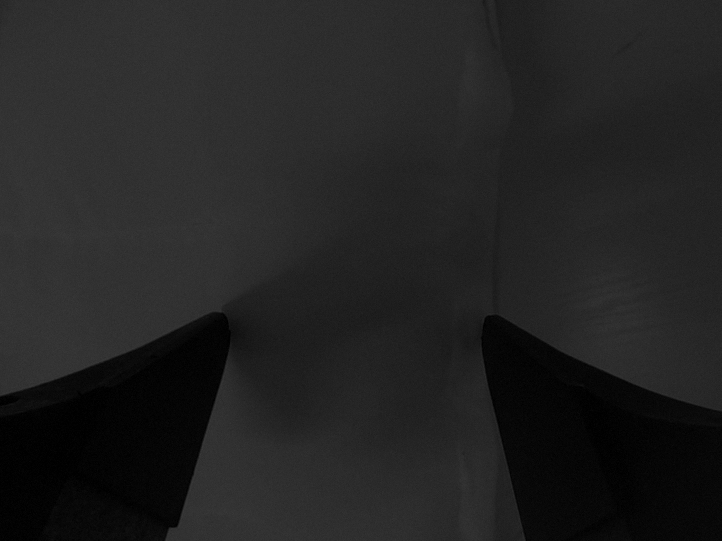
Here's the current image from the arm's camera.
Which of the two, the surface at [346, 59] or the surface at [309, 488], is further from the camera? surface at [309, 488]
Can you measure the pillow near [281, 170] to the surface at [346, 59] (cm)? 4.1
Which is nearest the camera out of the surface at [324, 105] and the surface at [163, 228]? surface at [324, 105]
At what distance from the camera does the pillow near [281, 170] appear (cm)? 14.8
